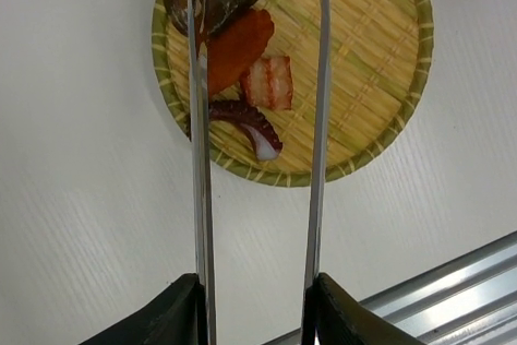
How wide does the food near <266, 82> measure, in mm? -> 34 mm.
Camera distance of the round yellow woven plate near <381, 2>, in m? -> 0.271 m.
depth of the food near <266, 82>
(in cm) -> 27.1 cm.
